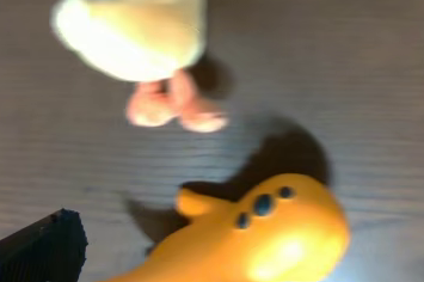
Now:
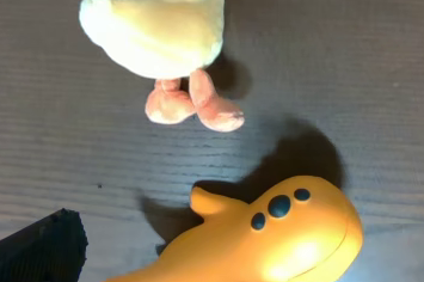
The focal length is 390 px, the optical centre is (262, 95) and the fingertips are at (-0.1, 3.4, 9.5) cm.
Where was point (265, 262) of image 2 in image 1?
[251, 261]
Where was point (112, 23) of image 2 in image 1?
[91, 27]
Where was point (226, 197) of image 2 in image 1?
[212, 198]
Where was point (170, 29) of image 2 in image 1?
[146, 31]
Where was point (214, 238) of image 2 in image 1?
[200, 239]
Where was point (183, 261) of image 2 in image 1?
[170, 262]
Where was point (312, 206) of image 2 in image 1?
[296, 203]
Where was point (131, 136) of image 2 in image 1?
[116, 140]
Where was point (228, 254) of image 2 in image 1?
[214, 255]
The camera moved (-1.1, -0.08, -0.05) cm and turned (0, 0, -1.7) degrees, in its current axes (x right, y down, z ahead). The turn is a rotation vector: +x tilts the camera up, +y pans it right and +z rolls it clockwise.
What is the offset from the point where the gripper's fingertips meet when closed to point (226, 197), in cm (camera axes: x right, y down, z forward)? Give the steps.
Same point in image 1: (212, 198)
Lens distortion: small
Corrected for the turn = (212, 198) rotated by (0, 0, 1.7) degrees = (209, 196)
Shift in x = 209 − 226 = -17 px
Pixels from centre = 209 − 262 = -53 px
Depth = (focal length × move right − pixels from centre × move ahead) / shift = (390 × (-1.1) − (-53) × (-0.05)) / (-17) = (-429 − 2.65) / (-17) = -431.65 / (-17) = 25.4 cm
Right of the camera = (x − centre x) × depth / focal length = (226 − 262) × 25.4 / 390 = -2.3 cm
Down from the camera = (y − centre y) × depth / focal length = (197 − 95) × 25.4 / 390 = 6.6 cm
Offset = (right, down, depth) − fingertips = (-2.3, 6.6, 25.4) − (-0.1, 3.4, 9.5) = (-2.2, 3.2, 15.9) cm
Is that point where the fingertips would close? no
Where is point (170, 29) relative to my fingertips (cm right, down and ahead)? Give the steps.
Same point in image 1: (146, 31)
Lens distortion: small
Corrected for the turn = (146, 31) rotated by (0, 0, 1.7) degrees = (148, 28)
Shift in x = 148 − 170 = -22 px
Pixels from centre = 148 − 262 = -114 px
Depth = (focal length × move right − pixels from centre × move ahead) / shift = (390 × (-1.1) − (-114) × (-0.05)) / (-22) = (-429 − 5.7) / (-22) = -434.7 / (-22) = 19.8 cm
Right of the camera = (x − centre x) × depth / focal length = (170 − 262) × 19.8 / 390 = -4.7 cm
Down from the camera = (y − centre y) × depth / focal length = (29 − 95) × 19.8 / 390 = -3.4 cm
Offset = (right, down, depth) − fingertips = (-4.7, -3.4, 19.8) − (-0.1, 3.4, 9.5) = (-4.6, -6.8, 10.3) cm
Is that point where the fingertips would close? no
